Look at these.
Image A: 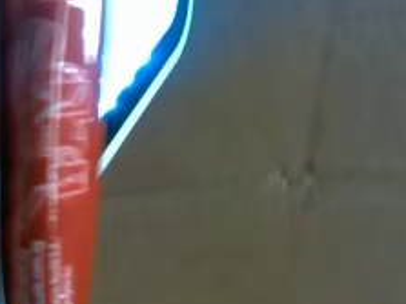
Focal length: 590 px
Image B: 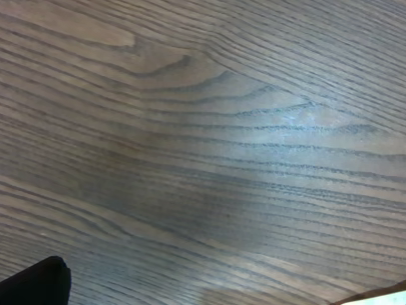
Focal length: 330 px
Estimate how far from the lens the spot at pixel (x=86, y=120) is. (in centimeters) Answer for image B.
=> Roughly 24.1 cm
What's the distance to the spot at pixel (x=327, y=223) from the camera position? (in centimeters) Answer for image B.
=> Roughly 24.0 cm
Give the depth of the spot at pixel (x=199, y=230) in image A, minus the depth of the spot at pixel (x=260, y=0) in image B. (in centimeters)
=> 3.7 cm
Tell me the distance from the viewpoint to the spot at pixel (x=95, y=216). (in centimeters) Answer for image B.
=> Roughly 24.3 cm
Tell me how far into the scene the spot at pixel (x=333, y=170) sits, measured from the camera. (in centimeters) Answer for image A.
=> Roughly 25.6 cm
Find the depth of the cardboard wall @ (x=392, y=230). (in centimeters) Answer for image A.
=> Roughly 26.9 cm
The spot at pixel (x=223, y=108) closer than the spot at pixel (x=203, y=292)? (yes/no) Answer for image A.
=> Yes
